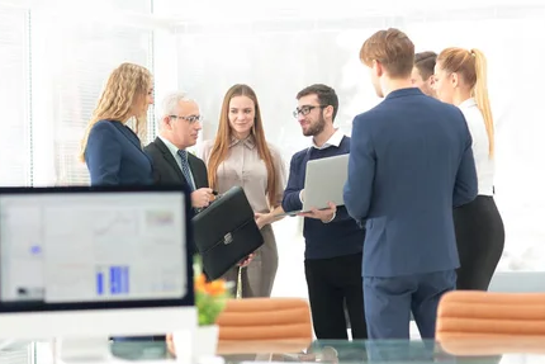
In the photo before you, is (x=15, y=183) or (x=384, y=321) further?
(x=15, y=183)

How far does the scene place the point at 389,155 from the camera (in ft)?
14.9

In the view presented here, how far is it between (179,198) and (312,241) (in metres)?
2.48

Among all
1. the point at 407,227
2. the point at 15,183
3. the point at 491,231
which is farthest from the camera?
the point at 15,183

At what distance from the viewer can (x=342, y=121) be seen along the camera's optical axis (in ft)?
25.8

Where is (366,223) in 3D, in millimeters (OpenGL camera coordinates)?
(360, -159, -4713)

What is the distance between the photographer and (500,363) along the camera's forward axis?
128 inches

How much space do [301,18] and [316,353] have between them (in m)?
4.74

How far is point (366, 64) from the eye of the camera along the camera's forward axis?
4.74m

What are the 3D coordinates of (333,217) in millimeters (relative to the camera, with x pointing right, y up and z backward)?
(279, -161, -5613)

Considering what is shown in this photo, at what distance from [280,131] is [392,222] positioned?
3465mm

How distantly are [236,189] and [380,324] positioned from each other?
1147 mm

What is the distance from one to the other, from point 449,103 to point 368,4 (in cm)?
267

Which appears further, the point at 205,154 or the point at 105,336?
the point at 205,154

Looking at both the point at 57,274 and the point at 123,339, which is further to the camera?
the point at 123,339

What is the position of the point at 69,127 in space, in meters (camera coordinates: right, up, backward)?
(-1.18, 0.32, -7.23)

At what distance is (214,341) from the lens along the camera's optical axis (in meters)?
3.31

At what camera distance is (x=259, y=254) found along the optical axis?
19.6 feet

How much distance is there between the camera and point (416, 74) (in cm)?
568

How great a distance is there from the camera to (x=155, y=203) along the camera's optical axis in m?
3.29

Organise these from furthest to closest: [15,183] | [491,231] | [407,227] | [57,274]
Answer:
[15,183]
[491,231]
[407,227]
[57,274]

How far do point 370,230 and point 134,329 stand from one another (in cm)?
164

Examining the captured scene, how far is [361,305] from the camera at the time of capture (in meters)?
5.71
